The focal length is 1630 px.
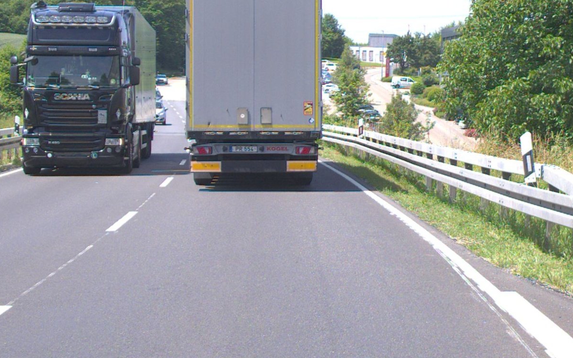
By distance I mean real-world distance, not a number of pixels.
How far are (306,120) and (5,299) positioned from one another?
1644cm

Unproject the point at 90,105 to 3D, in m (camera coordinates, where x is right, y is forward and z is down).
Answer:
(-4.61, 38.43, -1.72)

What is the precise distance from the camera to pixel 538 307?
43.0 ft

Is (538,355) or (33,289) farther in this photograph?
(33,289)

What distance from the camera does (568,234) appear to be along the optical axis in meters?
17.7

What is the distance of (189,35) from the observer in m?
29.8

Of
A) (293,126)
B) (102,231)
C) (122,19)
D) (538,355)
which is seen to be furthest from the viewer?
(122,19)

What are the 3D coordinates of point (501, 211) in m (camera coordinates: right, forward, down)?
(3.04, 23.02, 0.46)

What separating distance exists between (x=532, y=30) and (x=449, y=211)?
2021 centimetres

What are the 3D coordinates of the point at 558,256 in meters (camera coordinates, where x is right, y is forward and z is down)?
(2.95, 17.66, 0.84)

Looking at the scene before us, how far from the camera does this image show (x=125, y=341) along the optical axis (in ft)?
36.9

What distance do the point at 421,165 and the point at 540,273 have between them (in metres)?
16.8

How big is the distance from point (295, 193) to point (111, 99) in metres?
9.40

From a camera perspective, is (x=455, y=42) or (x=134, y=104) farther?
(x=455, y=42)

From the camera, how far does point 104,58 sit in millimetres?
40555

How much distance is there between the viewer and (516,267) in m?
16.2

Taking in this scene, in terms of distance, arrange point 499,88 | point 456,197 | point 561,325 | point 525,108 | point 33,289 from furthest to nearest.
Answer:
1. point 499,88
2. point 525,108
3. point 456,197
4. point 33,289
5. point 561,325

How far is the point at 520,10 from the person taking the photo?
153 feet

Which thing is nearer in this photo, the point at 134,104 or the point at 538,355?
the point at 538,355

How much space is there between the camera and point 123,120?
38528mm

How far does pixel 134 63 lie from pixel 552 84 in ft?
43.9

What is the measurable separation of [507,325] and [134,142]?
1073 inches

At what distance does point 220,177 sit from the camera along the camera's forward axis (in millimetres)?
32227
